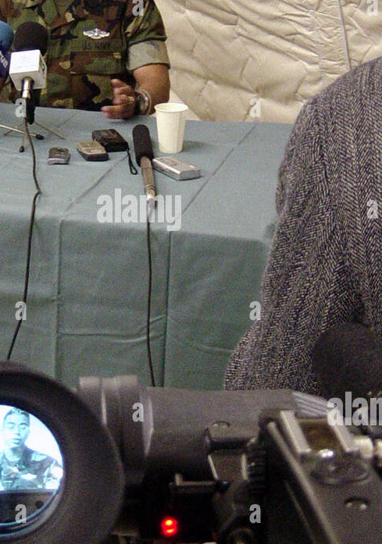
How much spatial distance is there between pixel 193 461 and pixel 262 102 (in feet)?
9.28

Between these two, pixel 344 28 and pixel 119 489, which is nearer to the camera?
pixel 119 489

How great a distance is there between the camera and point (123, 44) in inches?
101

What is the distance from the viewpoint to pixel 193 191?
5.02 ft

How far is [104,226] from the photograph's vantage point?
4.57 feet

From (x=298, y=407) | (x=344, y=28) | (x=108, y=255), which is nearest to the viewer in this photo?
(x=298, y=407)

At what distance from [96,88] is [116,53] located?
0.13 metres

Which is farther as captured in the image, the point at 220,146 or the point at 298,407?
the point at 220,146

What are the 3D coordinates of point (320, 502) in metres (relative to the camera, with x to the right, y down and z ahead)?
(0.05, 0.08, 0.30)

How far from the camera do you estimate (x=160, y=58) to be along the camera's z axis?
2551 millimetres

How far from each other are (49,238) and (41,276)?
2.9 inches

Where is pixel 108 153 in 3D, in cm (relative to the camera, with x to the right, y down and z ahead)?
(-17, -24, 171)

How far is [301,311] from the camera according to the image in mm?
625

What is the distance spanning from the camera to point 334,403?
0.41 meters

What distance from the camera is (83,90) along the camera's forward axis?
256cm

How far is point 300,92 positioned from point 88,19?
83 cm

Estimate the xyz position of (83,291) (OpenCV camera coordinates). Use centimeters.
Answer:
(-18, 3, 144)

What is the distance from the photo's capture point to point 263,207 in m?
1.48

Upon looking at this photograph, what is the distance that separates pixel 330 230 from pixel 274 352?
114mm

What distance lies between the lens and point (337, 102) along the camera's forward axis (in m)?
0.58

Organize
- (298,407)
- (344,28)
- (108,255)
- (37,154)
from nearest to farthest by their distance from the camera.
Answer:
(298,407) → (108,255) → (37,154) → (344,28)

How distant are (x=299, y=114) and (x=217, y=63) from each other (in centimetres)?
268

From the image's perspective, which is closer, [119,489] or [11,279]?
[119,489]
